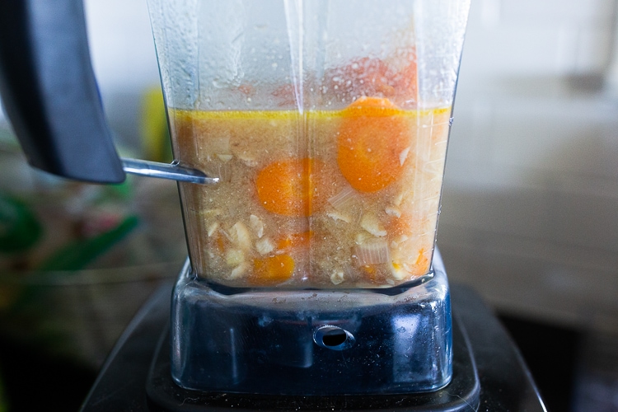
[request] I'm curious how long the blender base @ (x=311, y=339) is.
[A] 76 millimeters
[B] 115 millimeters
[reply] B
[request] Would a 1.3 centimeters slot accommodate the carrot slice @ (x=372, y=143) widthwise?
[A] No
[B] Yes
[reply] A
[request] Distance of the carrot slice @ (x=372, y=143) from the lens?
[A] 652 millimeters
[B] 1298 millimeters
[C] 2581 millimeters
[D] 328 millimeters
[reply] D
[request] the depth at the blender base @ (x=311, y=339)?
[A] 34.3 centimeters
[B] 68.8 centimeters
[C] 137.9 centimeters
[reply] A
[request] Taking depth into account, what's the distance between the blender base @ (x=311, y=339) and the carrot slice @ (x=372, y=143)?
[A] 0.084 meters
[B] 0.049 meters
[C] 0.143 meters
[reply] A
